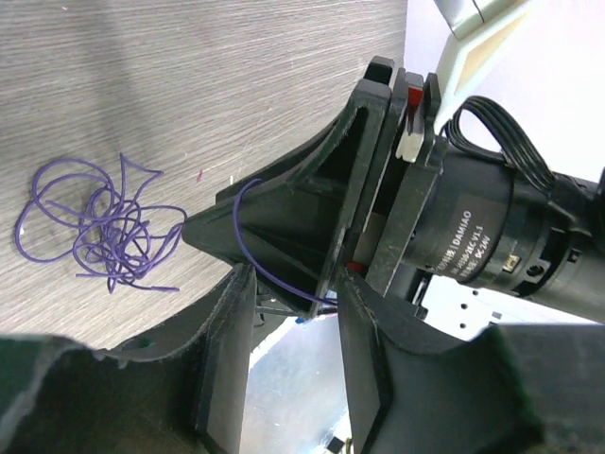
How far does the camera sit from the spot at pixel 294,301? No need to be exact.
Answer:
It's about 17 centimetres away.
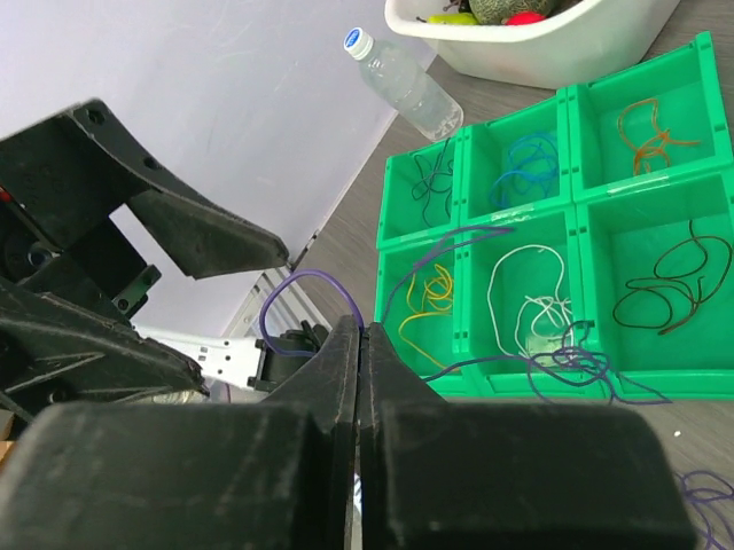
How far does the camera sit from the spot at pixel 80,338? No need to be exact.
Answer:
It's about 16 centimetres away.
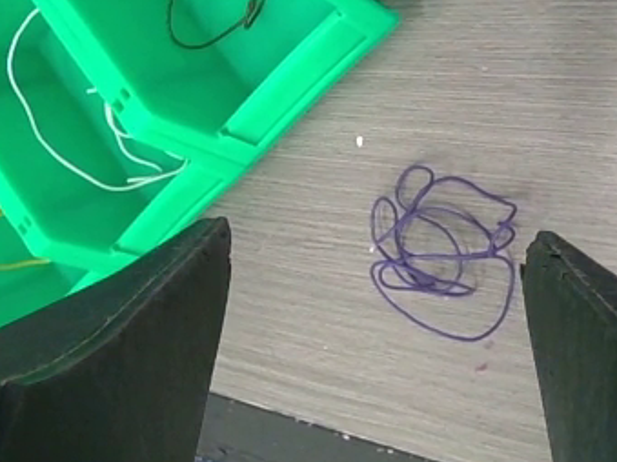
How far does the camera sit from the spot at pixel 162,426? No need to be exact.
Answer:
It's about 11 centimetres away.
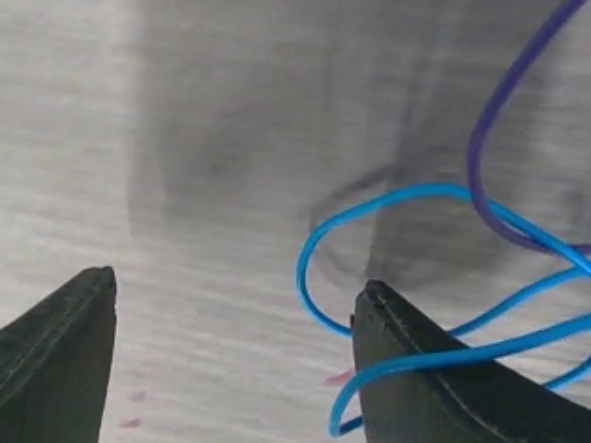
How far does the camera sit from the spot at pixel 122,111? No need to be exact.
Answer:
It's about 14 centimetres away.
